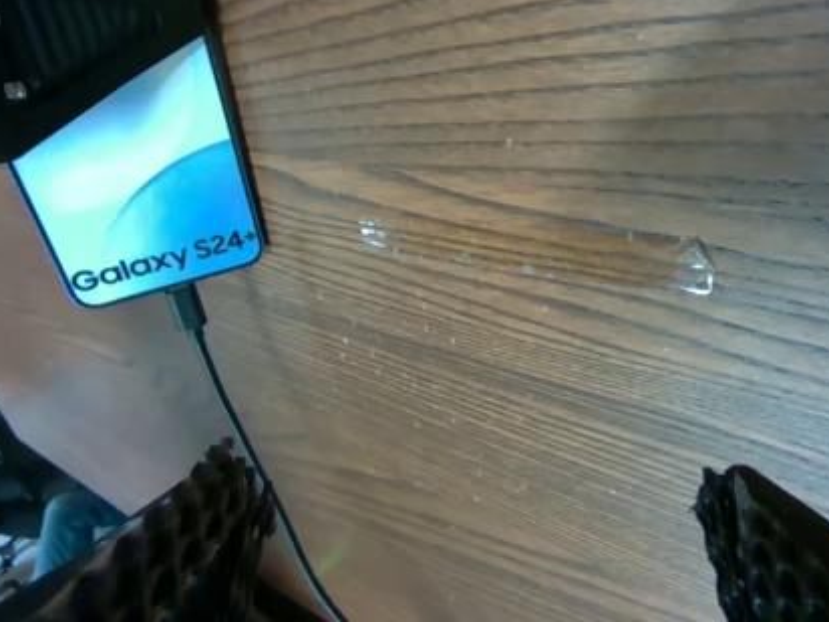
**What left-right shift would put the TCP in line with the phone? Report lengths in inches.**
5.6 inches left

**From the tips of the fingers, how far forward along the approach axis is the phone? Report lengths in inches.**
about 6.7 inches

